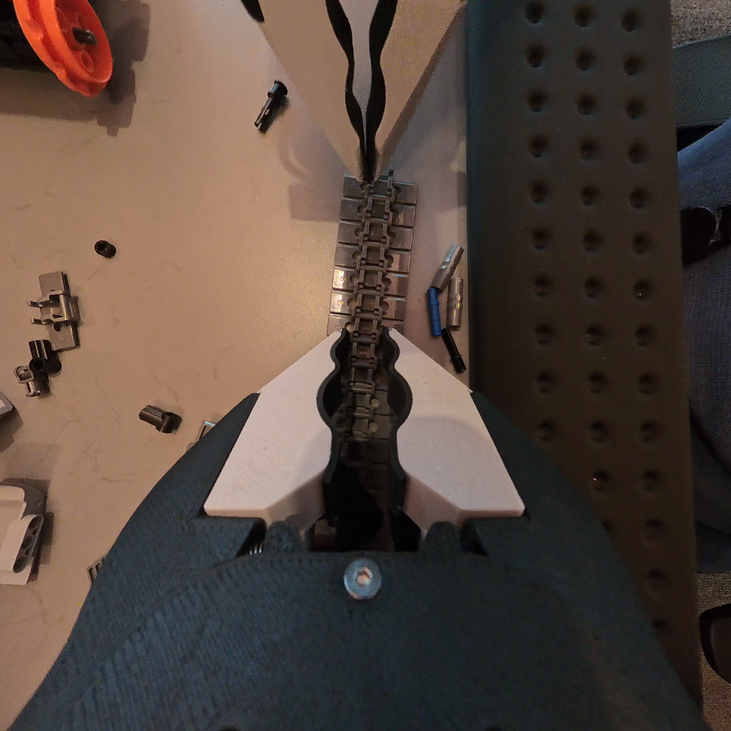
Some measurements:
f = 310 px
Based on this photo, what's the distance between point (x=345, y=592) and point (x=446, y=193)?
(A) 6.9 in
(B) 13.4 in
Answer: A
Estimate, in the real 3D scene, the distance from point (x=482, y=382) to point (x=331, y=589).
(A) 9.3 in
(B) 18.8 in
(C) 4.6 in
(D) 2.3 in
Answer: C
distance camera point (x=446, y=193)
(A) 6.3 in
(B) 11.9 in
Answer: A
